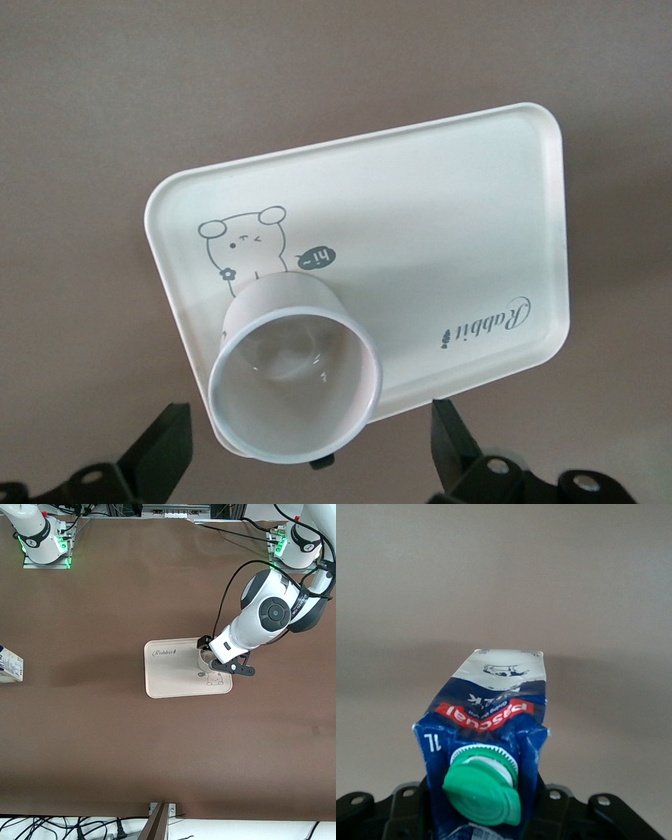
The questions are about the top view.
How far left or right should I steer the arm to line up with the cup at x=294, y=384 (millimeters)? Format: JSON Positive means right.
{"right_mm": -22}
how far forward along the gripper's pointing direction is the cup at x=294, y=384 relative to the finger tips
(Unit: millimeters) Format: JSON
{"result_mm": 124}
